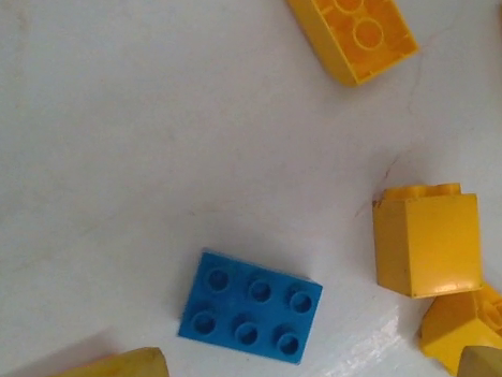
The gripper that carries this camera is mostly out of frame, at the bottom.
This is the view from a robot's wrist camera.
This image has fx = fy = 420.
Q: Would the gripper have to move left or right to meet the flat blue brick?
A: left
Q: What is the separation between the fingertips and the yellow cube (m)? Just the number.
A: 0.083
Q: How much approach distance remains between the fingertips and the flat blue brick (m)? Just the number.
A: 0.056
